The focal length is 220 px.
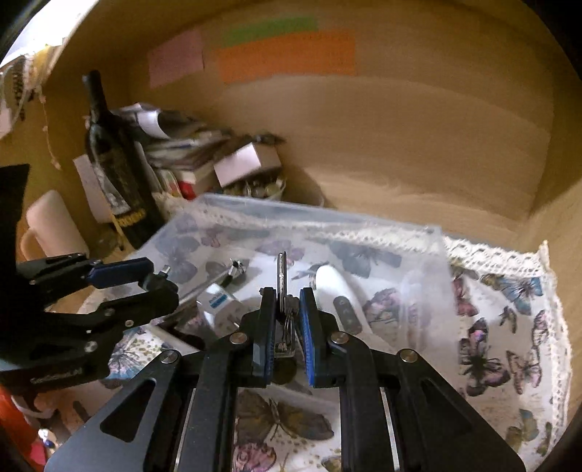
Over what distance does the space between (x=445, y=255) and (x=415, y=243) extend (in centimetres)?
5.1

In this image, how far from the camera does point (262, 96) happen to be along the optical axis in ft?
0.908

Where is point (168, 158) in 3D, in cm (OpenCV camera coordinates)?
(-15.6, -11.0, 25.7)

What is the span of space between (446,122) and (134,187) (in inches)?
16.82

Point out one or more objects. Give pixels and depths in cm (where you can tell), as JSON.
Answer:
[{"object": "dark wine bottle", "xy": [108, 152], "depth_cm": 20.7}, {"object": "white thermometer", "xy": [336, 290], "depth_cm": 19.5}, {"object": "clear plastic box", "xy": [429, 239]}, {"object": "white charger plug", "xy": [222, 302], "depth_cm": 16.9}]

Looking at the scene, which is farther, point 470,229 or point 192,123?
point 192,123

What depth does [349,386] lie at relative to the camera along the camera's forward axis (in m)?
0.056

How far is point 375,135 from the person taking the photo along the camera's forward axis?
10.13 inches

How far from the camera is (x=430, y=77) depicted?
0.569 feet

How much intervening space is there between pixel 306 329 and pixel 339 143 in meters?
0.271

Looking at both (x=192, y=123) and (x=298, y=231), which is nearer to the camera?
(x=298, y=231)

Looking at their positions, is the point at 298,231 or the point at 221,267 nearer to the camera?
the point at 221,267

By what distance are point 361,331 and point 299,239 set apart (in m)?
0.150

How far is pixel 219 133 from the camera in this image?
0.307 metres

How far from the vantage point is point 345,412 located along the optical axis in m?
0.049

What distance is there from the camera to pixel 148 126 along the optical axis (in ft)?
0.761

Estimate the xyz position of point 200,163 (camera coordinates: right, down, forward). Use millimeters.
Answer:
(-116, -105, 277)

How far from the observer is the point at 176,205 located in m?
0.308
